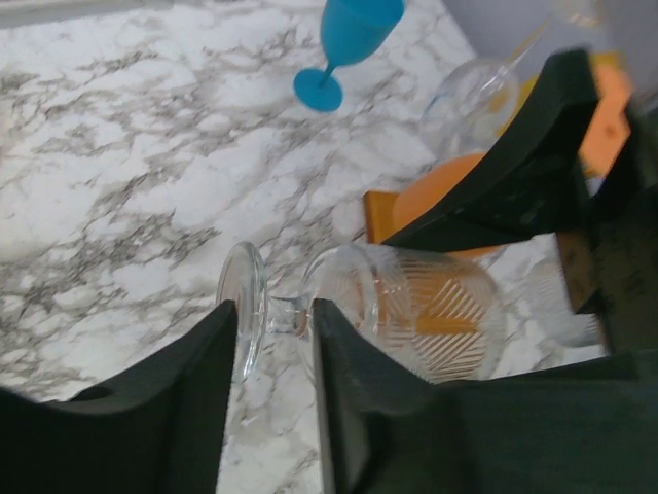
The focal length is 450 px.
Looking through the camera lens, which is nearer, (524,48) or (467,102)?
(467,102)

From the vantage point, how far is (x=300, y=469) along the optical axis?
17.90 inches

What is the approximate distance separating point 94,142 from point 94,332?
0.218 metres

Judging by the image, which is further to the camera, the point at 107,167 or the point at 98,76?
the point at 98,76

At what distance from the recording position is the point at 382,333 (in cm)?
16.8

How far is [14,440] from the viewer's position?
0.037m

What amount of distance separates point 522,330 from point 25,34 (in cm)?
73.5

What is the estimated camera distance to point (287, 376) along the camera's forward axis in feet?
1.584

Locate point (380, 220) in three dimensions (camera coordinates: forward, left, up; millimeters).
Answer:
(575, -65, 33)

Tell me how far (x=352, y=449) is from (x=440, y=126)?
1.335 ft

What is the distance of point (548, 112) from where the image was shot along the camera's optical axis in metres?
0.141

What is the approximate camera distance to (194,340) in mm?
103

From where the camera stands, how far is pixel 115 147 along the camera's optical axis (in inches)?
19.55

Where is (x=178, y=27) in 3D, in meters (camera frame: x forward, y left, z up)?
(0.586, 0.203, 0.295)

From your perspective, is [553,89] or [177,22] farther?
[177,22]

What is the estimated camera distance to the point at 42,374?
1.300 ft

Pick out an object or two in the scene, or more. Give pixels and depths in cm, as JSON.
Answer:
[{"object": "goblet", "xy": [350, 41], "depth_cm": 50.7}]

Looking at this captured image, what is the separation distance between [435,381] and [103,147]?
46.2 cm
